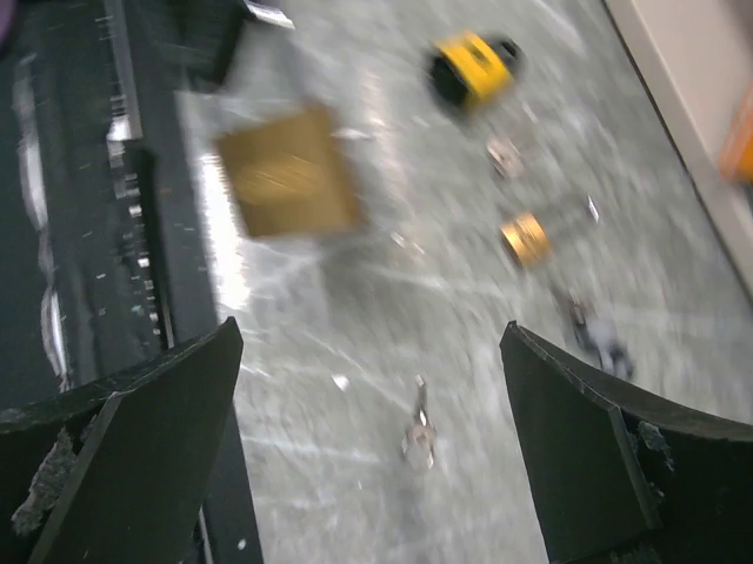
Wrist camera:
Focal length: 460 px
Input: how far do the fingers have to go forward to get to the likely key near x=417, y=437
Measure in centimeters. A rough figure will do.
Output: 4 centimeters
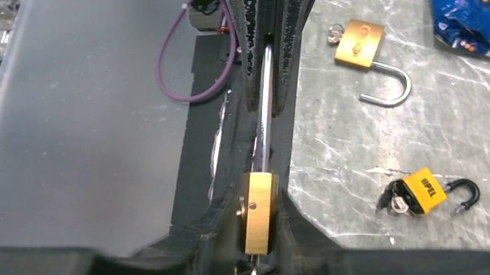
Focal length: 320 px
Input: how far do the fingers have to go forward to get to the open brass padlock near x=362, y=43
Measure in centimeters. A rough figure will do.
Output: 32 centimeters
